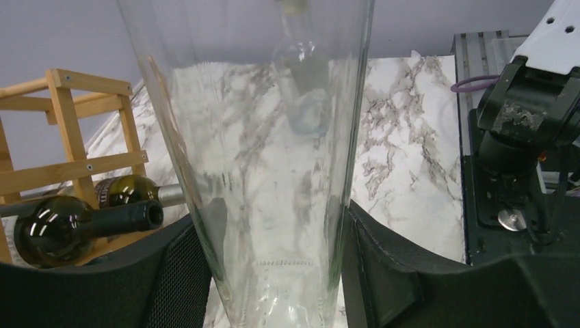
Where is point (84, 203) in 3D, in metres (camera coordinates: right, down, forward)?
(-0.218, 0.038, 0.306)

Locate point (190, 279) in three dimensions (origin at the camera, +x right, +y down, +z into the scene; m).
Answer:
(-0.033, 0.036, 0.095)

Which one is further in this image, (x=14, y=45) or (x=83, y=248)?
(x=14, y=45)

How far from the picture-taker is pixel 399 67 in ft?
1.86

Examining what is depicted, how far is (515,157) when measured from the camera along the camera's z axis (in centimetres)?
34.9

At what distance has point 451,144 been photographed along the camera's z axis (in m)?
0.43

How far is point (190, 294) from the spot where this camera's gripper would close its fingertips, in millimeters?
64

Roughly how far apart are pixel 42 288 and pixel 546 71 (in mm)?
374

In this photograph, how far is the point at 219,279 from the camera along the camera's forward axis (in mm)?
122

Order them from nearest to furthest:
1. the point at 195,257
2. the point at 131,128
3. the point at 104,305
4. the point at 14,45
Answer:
1. the point at 104,305
2. the point at 195,257
3. the point at 131,128
4. the point at 14,45

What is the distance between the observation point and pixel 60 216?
0.936 feet

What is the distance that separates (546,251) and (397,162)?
196 millimetres

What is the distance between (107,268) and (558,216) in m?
0.44

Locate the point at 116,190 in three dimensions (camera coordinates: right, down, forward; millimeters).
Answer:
(-226, 30, 377)

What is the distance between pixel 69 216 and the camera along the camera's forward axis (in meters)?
0.29

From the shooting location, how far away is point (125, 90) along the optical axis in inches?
16.88

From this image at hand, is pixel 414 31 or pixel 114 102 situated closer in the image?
pixel 114 102

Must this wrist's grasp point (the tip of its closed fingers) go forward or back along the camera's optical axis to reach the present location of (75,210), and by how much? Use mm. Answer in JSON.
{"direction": "forward", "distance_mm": 144}

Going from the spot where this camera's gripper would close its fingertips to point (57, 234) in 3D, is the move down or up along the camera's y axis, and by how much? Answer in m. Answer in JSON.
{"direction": "down", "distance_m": 0.045}

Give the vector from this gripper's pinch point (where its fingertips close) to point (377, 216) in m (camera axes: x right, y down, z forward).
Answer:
(0.120, 0.046, 0.244)

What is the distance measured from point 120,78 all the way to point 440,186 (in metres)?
0.75

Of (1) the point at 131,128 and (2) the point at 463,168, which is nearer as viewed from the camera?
(2) the point at 463,168

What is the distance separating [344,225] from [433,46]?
0.62 meters

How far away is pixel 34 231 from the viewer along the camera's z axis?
0.27m

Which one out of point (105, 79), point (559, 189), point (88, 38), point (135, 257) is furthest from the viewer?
point (88, 38)

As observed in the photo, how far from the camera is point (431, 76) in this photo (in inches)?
20.89

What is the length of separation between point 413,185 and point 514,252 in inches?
5.29
